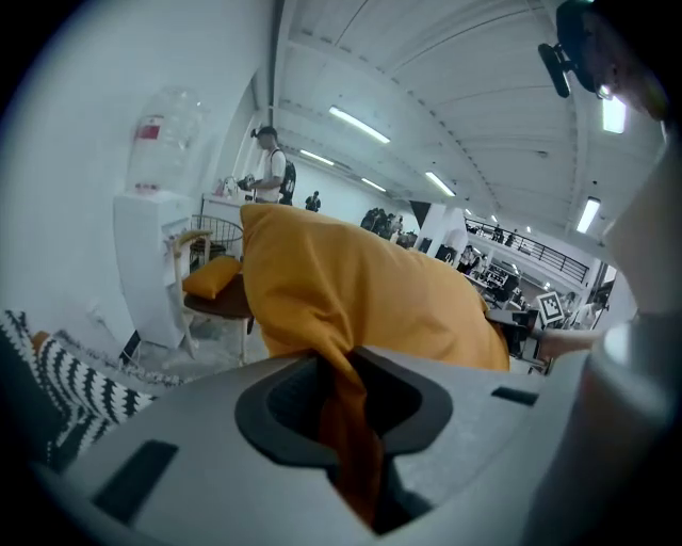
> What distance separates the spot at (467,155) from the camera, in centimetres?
Roughly 210.6 cm.
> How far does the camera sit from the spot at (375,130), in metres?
Somewhere near 2.206 m.
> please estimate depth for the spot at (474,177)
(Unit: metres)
I'd estimate 2.458 m.
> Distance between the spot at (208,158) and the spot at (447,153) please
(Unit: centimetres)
They're about 379.0 cm apart.
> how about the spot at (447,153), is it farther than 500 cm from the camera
No.
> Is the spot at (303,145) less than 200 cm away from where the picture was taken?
No.
